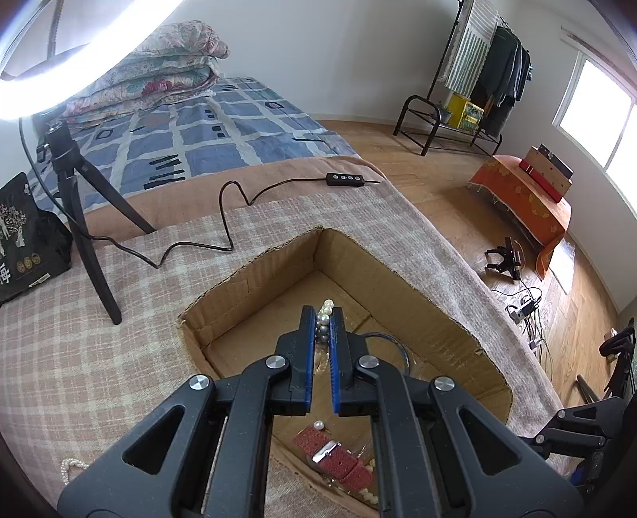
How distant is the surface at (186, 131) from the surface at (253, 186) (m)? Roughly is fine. Approximately 0.34 meters
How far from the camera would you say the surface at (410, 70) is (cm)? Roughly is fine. Approximately 145 centimeters
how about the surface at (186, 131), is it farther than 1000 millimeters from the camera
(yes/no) No
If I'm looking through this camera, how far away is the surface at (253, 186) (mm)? Approximately 354 millimeters
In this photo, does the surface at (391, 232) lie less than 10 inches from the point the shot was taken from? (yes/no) No
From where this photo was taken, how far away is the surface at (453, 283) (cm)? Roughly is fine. Approximately 30 centimeters
